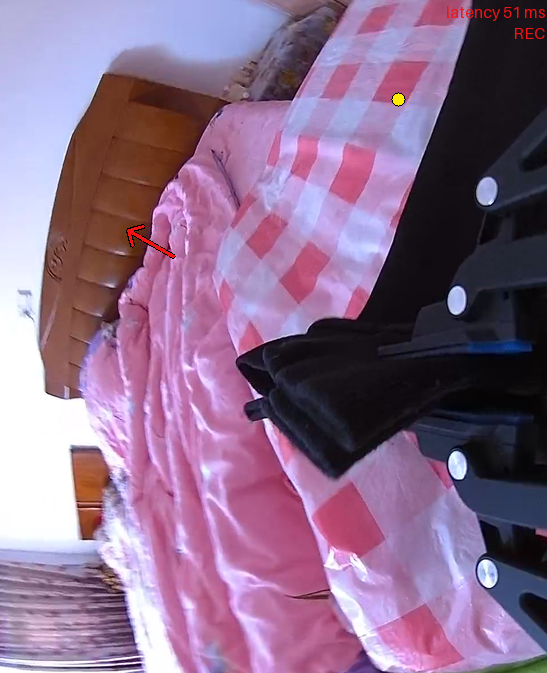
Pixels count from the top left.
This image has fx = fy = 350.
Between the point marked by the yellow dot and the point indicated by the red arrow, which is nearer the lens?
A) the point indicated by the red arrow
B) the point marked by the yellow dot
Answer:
B)
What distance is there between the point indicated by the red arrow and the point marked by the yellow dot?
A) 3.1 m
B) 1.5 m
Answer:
B)
